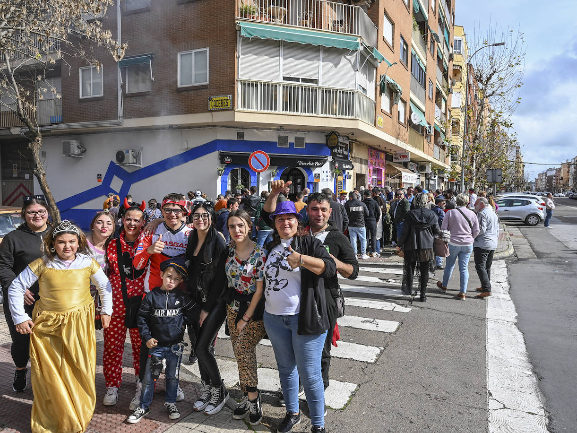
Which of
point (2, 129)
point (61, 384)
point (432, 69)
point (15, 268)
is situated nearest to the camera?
point (61, 384)

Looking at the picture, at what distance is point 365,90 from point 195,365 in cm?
1511

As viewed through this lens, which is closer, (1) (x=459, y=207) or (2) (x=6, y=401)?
(2) (x=6, y=401)

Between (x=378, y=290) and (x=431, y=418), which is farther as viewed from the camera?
(x=378, y=290)

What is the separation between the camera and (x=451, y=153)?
96.4 ft

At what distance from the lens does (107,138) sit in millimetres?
17519

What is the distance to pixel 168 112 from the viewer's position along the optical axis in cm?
1576

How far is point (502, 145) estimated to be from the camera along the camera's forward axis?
3086cm

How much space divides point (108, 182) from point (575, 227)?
76.2 ft

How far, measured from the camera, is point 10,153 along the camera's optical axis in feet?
68.4

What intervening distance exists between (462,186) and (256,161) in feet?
62.4

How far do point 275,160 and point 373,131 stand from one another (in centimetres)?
447

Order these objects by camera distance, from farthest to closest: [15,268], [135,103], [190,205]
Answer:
[135,103], [190,205], [15,268]

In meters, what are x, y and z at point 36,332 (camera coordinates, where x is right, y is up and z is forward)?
(-1.90, -0.87, 3.09)

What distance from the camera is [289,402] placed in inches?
127

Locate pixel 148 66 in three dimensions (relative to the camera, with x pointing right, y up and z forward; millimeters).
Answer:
(-5558, 5920, 16296)

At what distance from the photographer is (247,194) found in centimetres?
1185

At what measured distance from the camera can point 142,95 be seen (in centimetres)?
1629

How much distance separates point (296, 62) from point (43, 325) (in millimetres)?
14238

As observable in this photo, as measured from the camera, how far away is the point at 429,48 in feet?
94.1

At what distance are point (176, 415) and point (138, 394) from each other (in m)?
0.42

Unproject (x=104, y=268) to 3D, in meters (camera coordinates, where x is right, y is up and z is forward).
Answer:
(-1.71, -0.48, 3.81)

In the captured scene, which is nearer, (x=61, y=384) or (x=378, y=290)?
(x=61, y=384)
